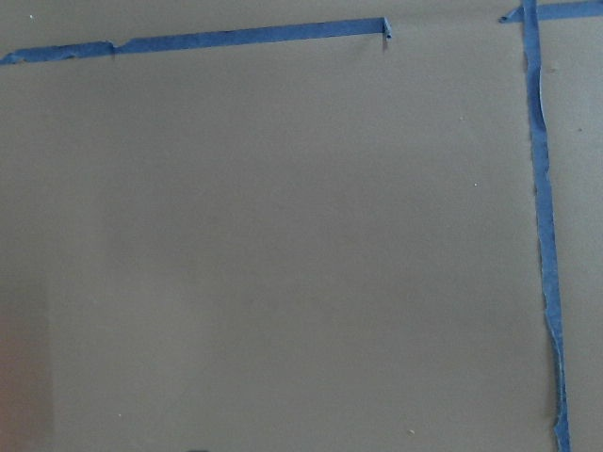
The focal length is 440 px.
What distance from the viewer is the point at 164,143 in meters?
0.287

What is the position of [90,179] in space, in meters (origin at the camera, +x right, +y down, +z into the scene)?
(-0.140, -0.030, 0.289)

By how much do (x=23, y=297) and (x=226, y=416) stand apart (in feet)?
0.512

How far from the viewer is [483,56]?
279mm

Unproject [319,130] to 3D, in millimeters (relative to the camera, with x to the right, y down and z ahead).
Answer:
(11, -61, 282)

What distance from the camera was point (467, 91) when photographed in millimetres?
278

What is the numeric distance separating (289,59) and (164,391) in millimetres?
230

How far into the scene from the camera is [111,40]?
0.292 m

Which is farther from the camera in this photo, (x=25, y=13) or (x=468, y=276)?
(x=25, y=13)

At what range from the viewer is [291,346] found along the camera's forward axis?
0.278m

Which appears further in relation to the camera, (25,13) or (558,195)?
(25,13)

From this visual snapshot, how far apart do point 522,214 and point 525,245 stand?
0.020 metres

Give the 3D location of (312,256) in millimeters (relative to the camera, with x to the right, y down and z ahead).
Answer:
(6, 21, 280)

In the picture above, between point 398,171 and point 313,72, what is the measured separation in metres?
0.085

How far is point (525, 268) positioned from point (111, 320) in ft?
0.875

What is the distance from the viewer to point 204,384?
0.280 meters

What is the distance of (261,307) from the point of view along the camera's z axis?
280 mm

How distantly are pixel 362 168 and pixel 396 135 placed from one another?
30 mm

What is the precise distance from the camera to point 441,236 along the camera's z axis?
0.276 m

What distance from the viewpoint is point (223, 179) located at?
0.284m
